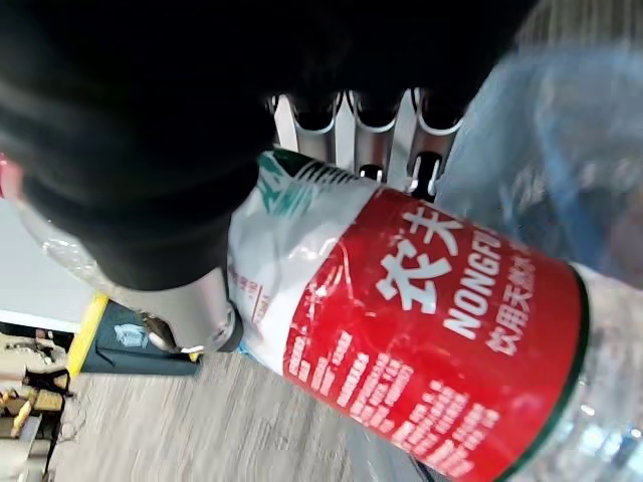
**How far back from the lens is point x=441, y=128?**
11.6 centimeters

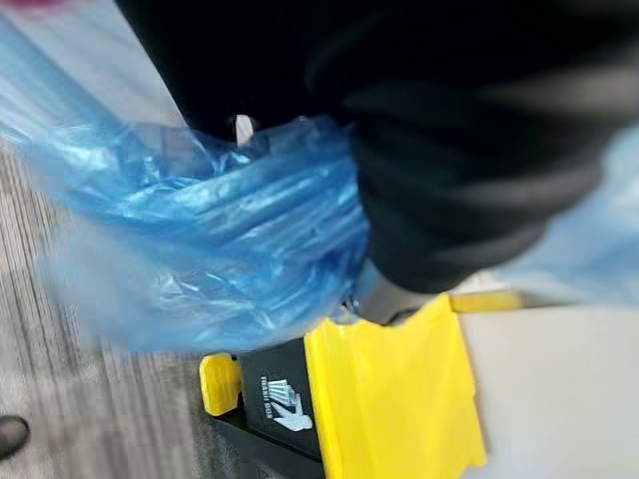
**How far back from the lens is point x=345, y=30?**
4.8 centimeters

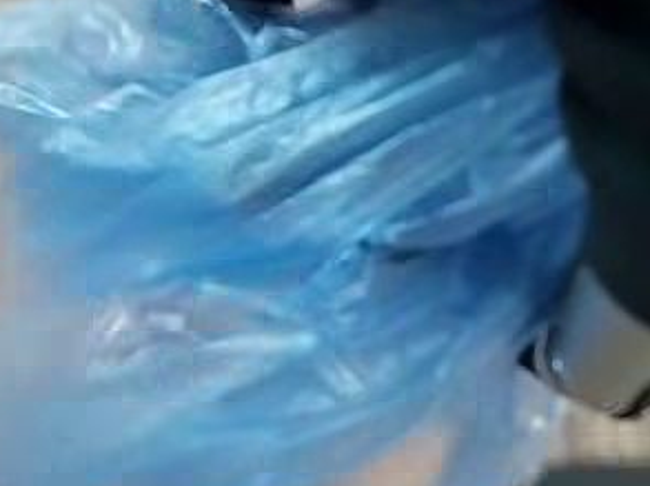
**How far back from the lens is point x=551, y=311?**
10.1 centimeters

